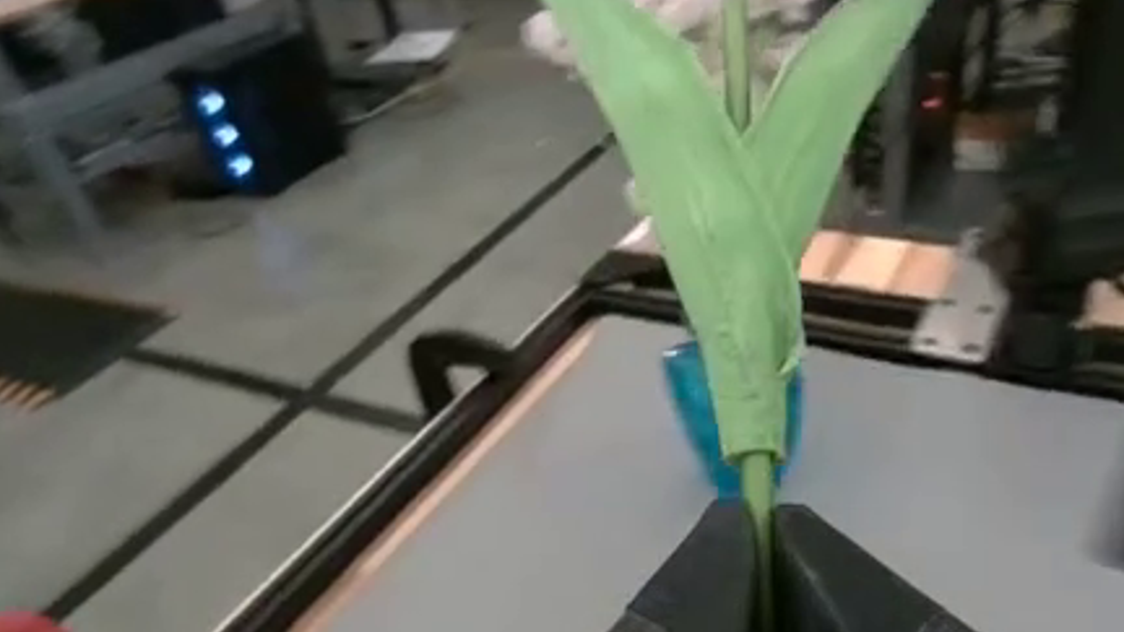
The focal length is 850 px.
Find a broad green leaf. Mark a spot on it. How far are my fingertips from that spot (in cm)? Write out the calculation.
Where the fingertips would meet: pixel (763, 548), depth ≈ 11.0 cm
Broad green leaf: pixel (680, 141), depth ≈ 11.3 cm
Ahead = object depth − fingertip depth = 11.3 − 11.0 = 0.3 cm
Right of the fingertips ≈ -1.1 cm
Down from the fingertips ≈ -5.4 cm
Distance = √(ahead² + right² + down²) = √(0.3² + (-1.1)² + (-5.4)²) = 5.5 cm
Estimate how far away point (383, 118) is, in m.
3.772
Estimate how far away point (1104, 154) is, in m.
0.470
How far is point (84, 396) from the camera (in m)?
2.329
